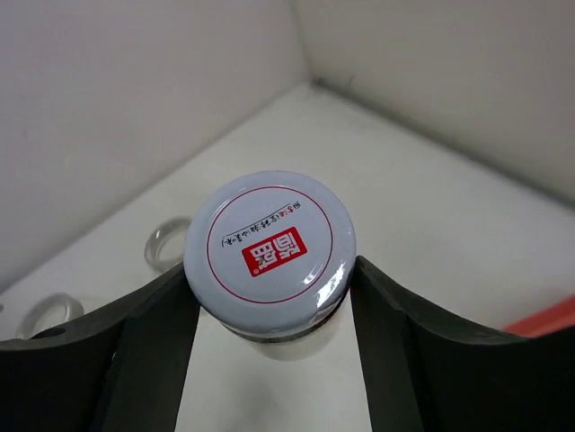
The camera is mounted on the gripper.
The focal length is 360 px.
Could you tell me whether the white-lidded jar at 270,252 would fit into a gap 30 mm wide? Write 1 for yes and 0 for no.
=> 0
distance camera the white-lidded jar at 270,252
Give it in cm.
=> Close to 11.9 cm.
